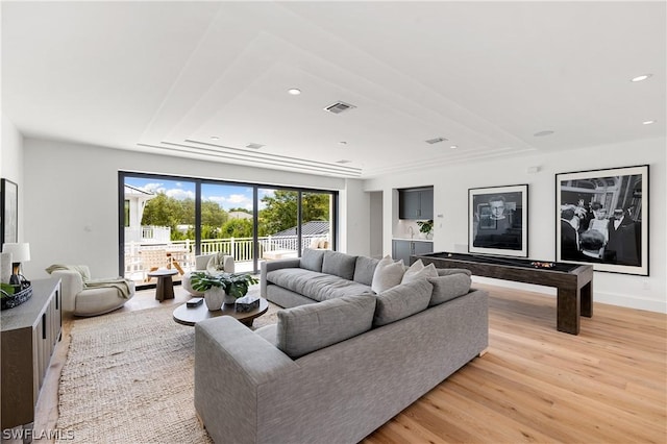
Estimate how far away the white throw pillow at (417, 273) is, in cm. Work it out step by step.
Opposite edges: (401, 282), (438, 274)
True span ≈ 36.0 cm
Span in the image = sqrt((438 - 401)^2 + (282 - 274)^2) = 38 px
Focal length ≈ 300 px
Depth = focal length * true span / span in the image = 300 * 36.0 / 38 = 284.2 cm
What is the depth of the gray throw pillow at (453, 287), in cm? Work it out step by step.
Opposite edges: (432, 292), (471, 282)
True span ≈ 34.1 cm
Span in the image = sqrt((471 - 432)^2 + (292 - 282)^2) = 40 px
Depth = focal length * true span / span in the image = 300 * 34.1 / 40 = 255.8 cm
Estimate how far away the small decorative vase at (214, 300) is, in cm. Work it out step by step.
Opposite edges: (214, 286), (214, 311)
True span ≈ 25.5 cm
Span in the image = 311 - 286 = 25 px
Depth = focal length * true span / span in the image = 300 * 25.5 / 25 = 306.0 cm
